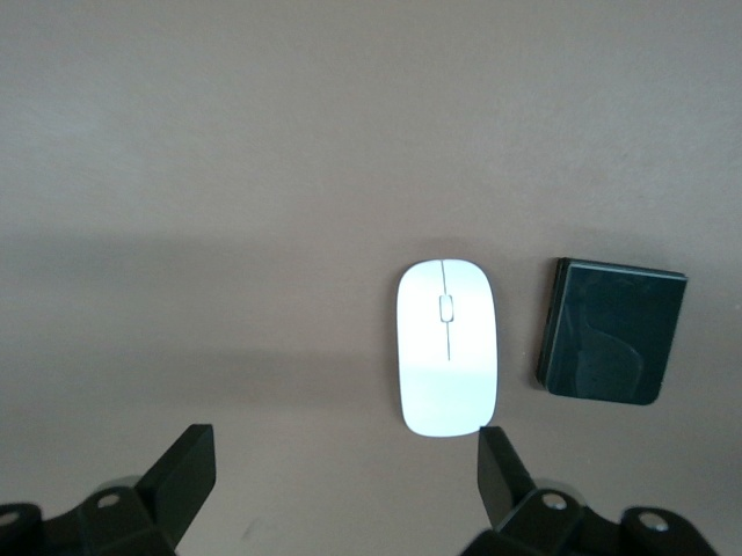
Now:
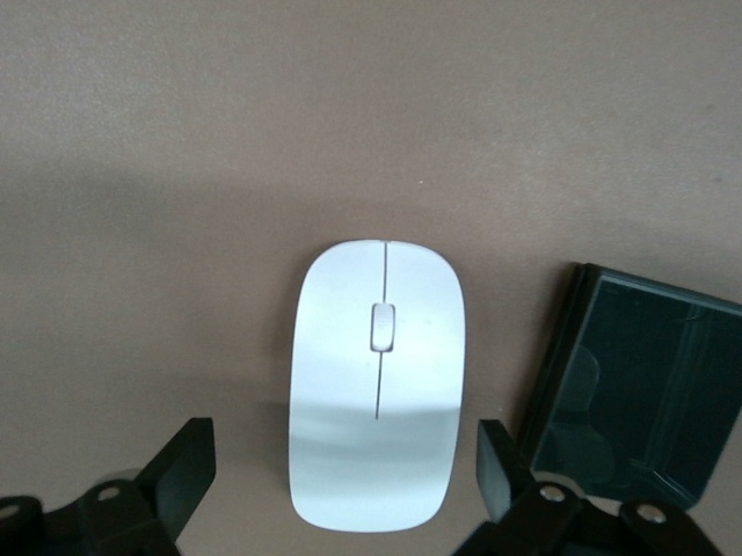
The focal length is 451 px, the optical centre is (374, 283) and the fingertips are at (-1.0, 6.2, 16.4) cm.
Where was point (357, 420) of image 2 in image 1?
[438, 363]
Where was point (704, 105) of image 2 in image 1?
[622, 155]
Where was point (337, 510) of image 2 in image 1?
[433, 419]
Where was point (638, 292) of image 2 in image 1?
[596, 271]
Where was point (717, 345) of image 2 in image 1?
[655, 298]
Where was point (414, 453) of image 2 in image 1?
[472, 379]
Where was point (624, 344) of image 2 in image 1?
[592, 303]
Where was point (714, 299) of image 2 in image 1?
[650, 270]
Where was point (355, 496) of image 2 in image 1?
[441, 409]
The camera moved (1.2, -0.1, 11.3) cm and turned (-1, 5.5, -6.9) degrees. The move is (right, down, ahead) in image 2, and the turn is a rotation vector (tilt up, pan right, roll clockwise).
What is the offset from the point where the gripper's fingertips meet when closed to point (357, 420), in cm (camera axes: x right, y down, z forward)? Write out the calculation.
Match in image 1: (438, 363)
Lens distortion: small
With the camera's turn undone = (438, 363) rotated by (1, -5.5, 6.9) degrees = (385, 359)
Parallax in y = 359 - 420 = -61 px
Pixels from centre = 359 - 283 = 76 px
Depth = (focal length * move down - pixels from centre * move ahead) / parallax = (451 * (-0.1) - 76 * 11.3) / (-61) = (-45.1 - 858.8) / (-61) = -903.9 / (-61) = 14.8 cm
Right of the camera = (x - centre x) * depth / focal length = (357 - 374) * 14.8 / 451 = -0.6 cm
Down from the camera = (y - centre y) * depth / focal length = (420 - 283) * 14.8 / 451 = 4.5 cm
From the fingertips = (right, down, depth) - fingertips = (-0.6, 4.5, 14.8) - (-1.0, 6.2, 16.4) = (0.4, -1.7, -1.6) cm
Would the fingertips close on that exact spot? no
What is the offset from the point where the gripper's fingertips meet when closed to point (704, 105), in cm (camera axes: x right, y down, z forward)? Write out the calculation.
Match in image 1: (622, 155)
Lens distortion: small
With the camera's turn undone = (622, 155) rotated by (1, -5.5, 6.9) degrees = (582, 180)
Parallax in x = 582 - 704 = -122 px
Pixels from centre = 582 - 374 = 208 px
Depth = (focal length * move right - pixels from centre * move ahead) / parallax = (451 * 1.2 - 208 * 11.3) / (-122) = (541.2 - 2350.4) / (-122) = -1809.2 / (-122) = 14.8 cm
Right of the camera ~ 11.0 cm
Down from the camera ~ -5.9 cm
From the fingertips = (right, down, depth) - fingertips = (11.0, -5.9, 14.8) - (-1.0, 6.2, 16.4) = (12.0, -12.1, -1.6) cm
Would the fingertips close on that exact spot? no
